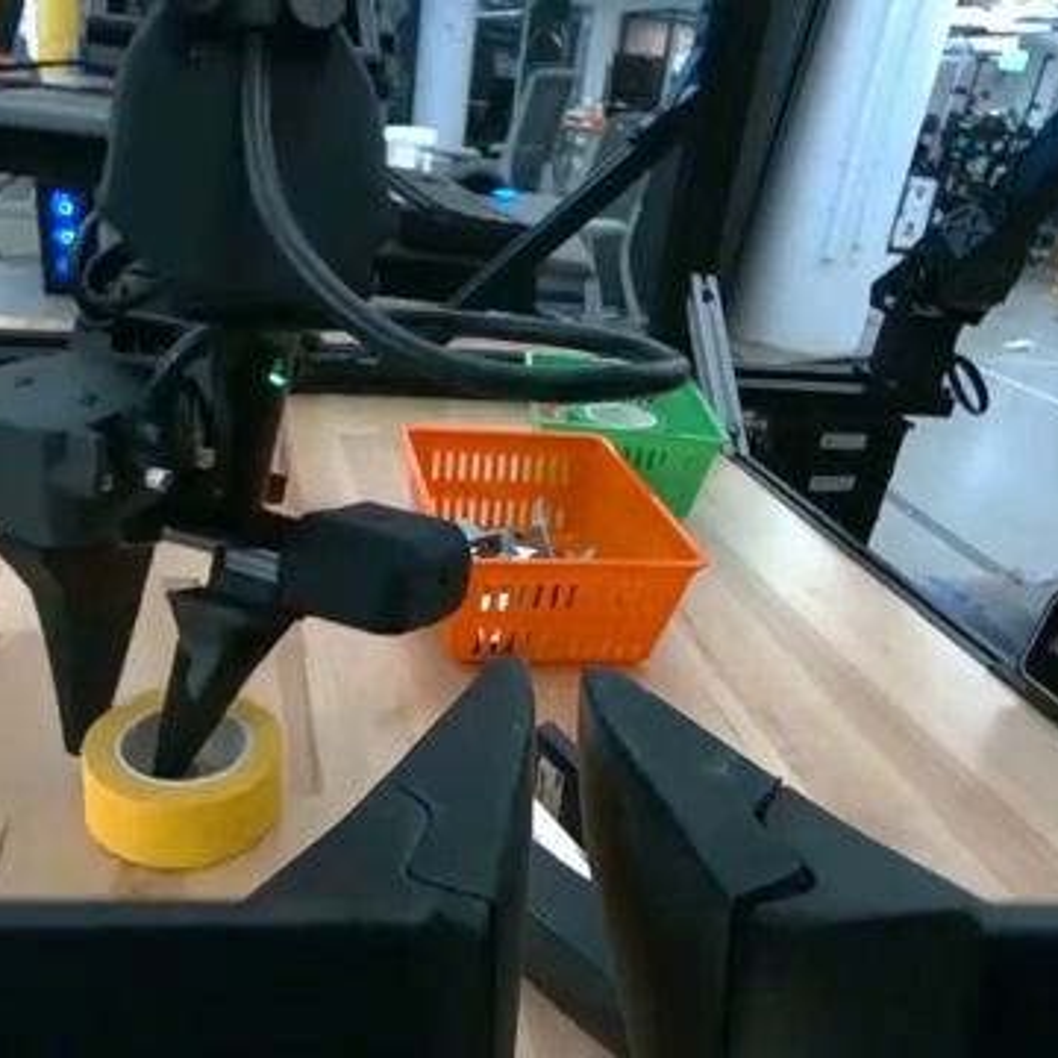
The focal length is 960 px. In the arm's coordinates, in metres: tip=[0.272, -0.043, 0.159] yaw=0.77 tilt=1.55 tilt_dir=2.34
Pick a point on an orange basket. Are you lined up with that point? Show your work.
Orange basket: at (556, 606)
Going straight down, the gripper lands: below the picture
Offset right in the picture ≈ 0.035 m
Offset up in the picture ≈ 0.259 m
Picture right, in the arm's axes = (cos(yaw), sin(yaw)) = (cos(0.77), sin(0.77)) = (0.718, 0.696)
Picture up, in the arm's axes = (-sin(yaw), cos(yaw)) = (-0.696, 0.718)
Move = offset right × picture right + offset up × picture up = 0.035 × (0.718, 0.696) + 0.259 × (-0.696, 0.718) = (-0.155, 0.210) m
Goal = tip + move = (0.272, -0.043) + (-0.155, 0.210) = (0.117, 0.167) m
Distance to move = √((-0.155)² + 0.210²) = 0.261 m
Lined up (within 0.02 m)? 0.261 ≥ 0.02, so no
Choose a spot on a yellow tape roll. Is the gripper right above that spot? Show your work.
Yellow tape roll: at (177, 824)
Going straight down, the gripper lands: below the picture
Offset right in the picture ≈ -0.085 m
Offset up in the picture ≈ 0.135 m
Picture right, in the arm's axes = (cos(yaw), sin(yaw)) = (cos(0.77), sin(0.77)) = (0.718, 0.696)
Picture up, in the arm's axes = (-sin(yaw), cos(yaw)) = (-0.696, 0.718)
Move = offset right × picture right + offset up × picture up = -0.085 × (0.718, 0.696) + 0.135 × (-0.696, 0.718) = (-0.155, 0.038) m
Goal = tip + move = (0.272, -0.043) + (-0.155, 0.038) = (0.117, -0.005) m
Distance to move = √((-0.155)² + 0.038²) = 0.160 m
Lined up (within 0.02 m)? 0.160 ≥ 0.02, so no
